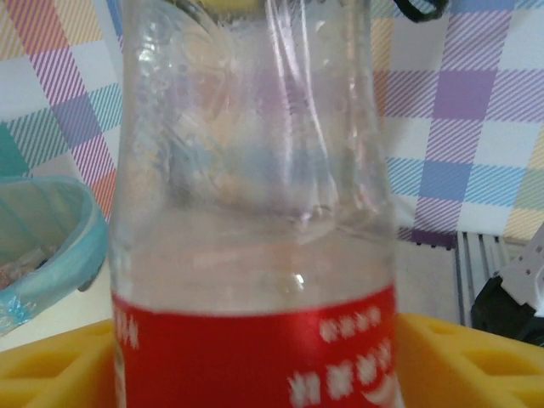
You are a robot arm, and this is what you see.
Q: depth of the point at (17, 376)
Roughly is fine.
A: It's roughly 0.06 m from the lens.
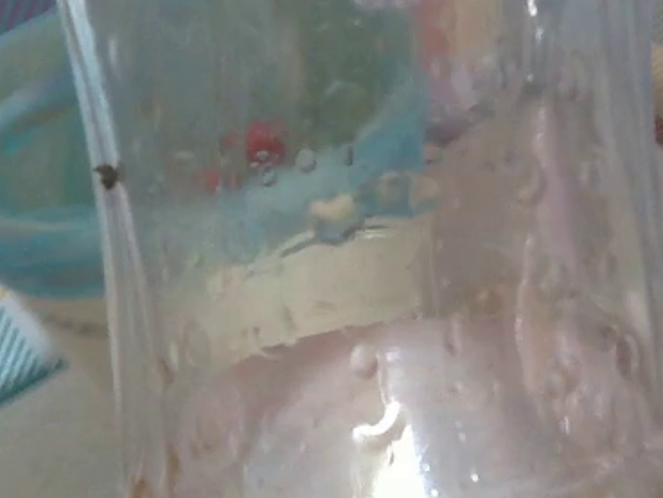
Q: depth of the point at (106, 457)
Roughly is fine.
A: It's roughly 0.57 m from the lens.
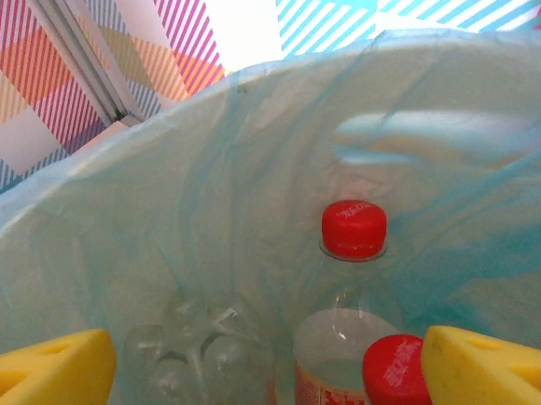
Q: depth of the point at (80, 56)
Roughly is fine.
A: It's roughly 0.59 m from the lens.
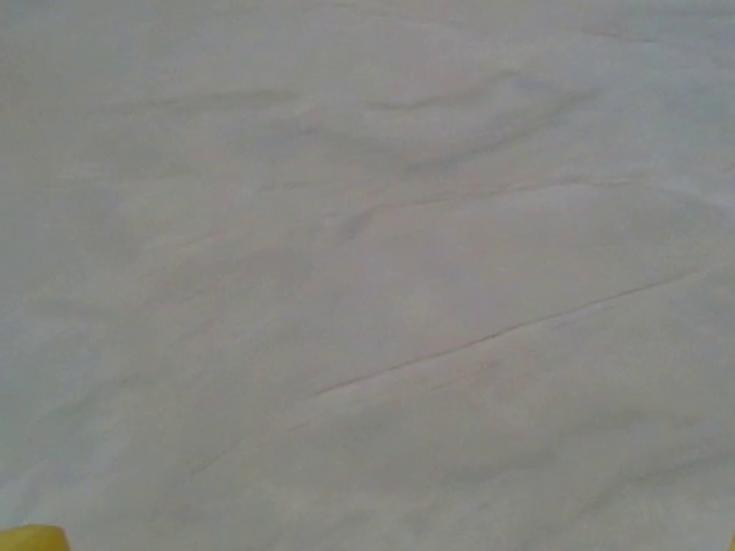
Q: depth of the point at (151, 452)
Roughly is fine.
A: It's roughly 0.16 m from the lens.
